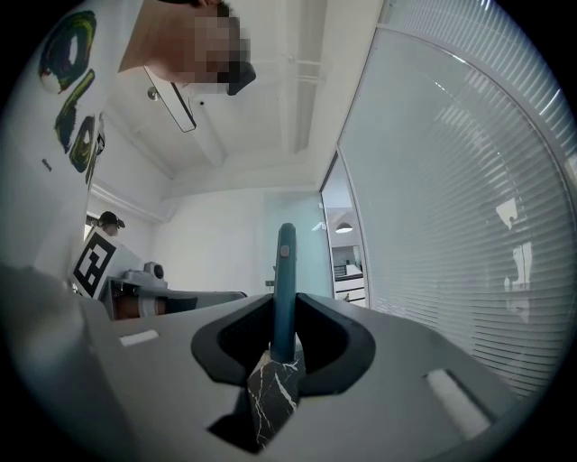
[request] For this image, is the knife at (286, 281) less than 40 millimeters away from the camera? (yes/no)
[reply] No.
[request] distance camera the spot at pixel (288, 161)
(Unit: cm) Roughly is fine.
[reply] Around 251 centimeters.
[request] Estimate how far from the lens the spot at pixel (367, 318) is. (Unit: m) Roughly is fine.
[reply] Around 0.06 meters.
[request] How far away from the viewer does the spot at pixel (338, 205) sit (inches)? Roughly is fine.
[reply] Around 97 inches.
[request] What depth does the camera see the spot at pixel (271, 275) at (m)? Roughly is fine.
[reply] Around 1.80 meters.
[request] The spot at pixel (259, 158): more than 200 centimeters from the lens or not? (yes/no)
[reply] Yes.
